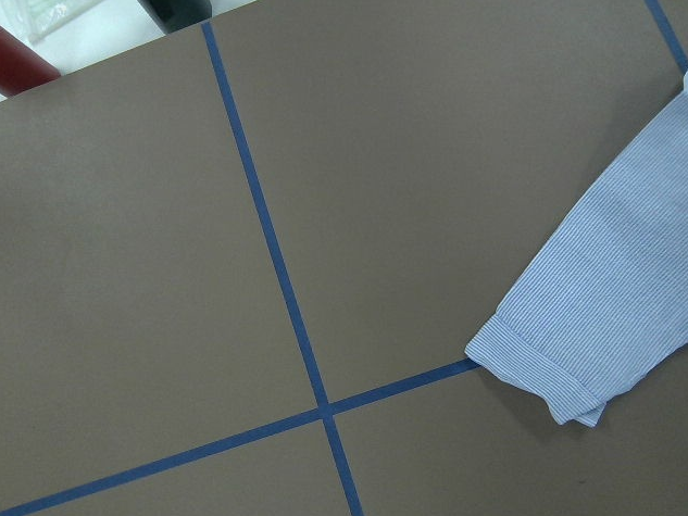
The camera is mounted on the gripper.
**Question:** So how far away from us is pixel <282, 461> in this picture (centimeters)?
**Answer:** ~43.5cm

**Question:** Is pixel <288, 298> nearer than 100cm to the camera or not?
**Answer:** yes

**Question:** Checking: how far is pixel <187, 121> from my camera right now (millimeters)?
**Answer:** ~494mm

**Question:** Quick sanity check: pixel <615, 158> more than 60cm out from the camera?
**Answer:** no

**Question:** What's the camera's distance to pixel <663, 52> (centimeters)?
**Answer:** ~44.9cm

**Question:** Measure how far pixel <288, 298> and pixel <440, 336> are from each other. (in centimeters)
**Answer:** ~13.8cm

